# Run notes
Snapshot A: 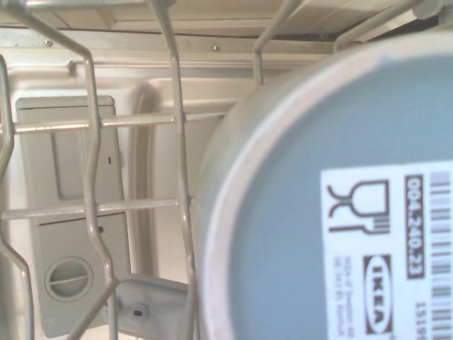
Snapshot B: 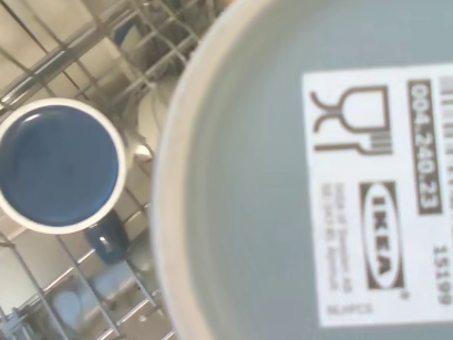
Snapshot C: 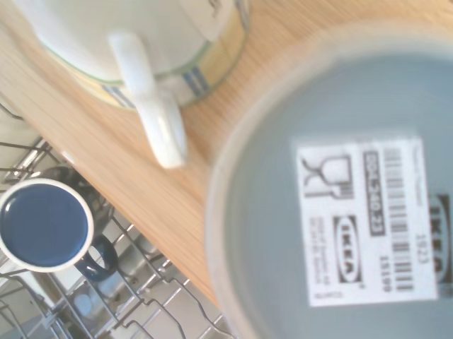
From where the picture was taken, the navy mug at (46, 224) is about 374 millimetres away.
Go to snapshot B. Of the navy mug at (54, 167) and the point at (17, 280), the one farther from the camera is the point at (17, 280).
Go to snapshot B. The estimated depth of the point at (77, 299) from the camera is 485 millimetres.
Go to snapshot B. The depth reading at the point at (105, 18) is 489 millimetres.
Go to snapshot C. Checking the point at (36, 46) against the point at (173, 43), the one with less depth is the point at (173, 43).
